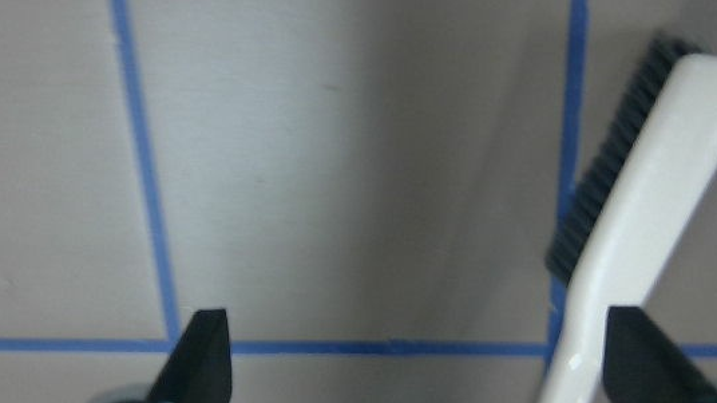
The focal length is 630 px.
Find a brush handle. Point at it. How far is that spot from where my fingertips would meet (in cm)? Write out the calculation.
Where the fingertips would meet: at (416, 320), depth: about 15.9 cm
Brush handle: at (706, 95), depth: about 27.6 cm
Ahead = object depth - fingertip depth = 27.6 - 15.9 = 11.7 cm
Right of the fingertips: about 13.7 cm
Down from the fingertips: about -7.1 cm
Straight-line distance = sqrt(ahead^2 + right^2 + down^2) = sqrt(11.7^2 + 13.7^2 + (-7.1)^2) = 19.4 cm
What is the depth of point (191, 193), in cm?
36.7
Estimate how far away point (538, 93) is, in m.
0.337
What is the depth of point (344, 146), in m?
0.353
